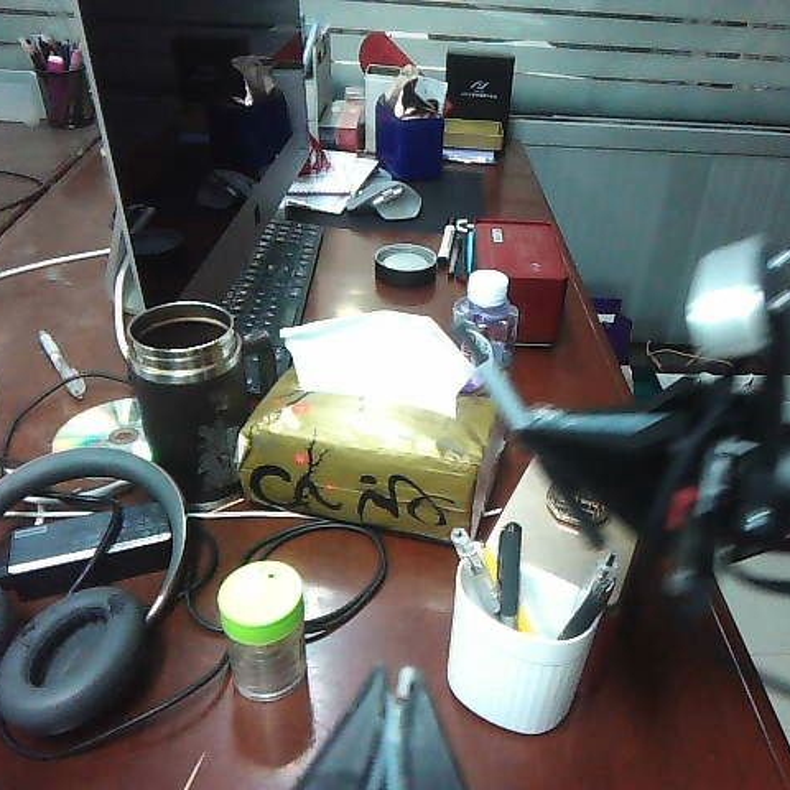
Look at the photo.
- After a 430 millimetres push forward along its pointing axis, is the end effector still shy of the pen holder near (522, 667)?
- nope
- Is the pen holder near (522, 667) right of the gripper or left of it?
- Looks like right.
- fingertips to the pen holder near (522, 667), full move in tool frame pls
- It's 41 millimetres right, 275 millimetres down and 245 millimetres forward in the gripper's frame.
